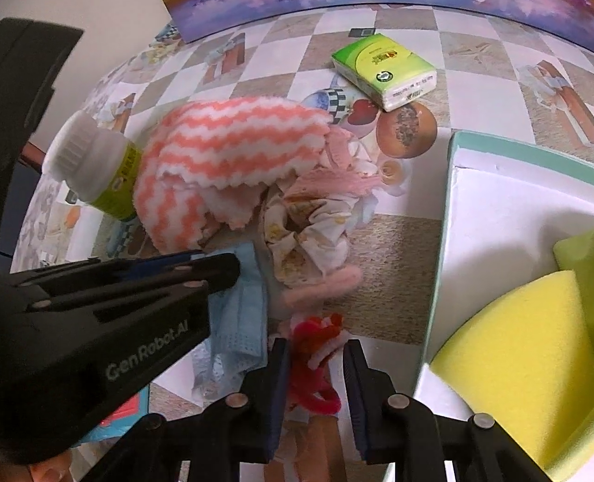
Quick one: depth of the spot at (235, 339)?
0.13 m
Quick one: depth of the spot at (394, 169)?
0.16 m
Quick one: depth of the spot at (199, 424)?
0.06 m
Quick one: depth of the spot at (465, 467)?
0.05 m
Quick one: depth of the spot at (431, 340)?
0.12 m
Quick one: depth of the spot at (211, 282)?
0.13 m
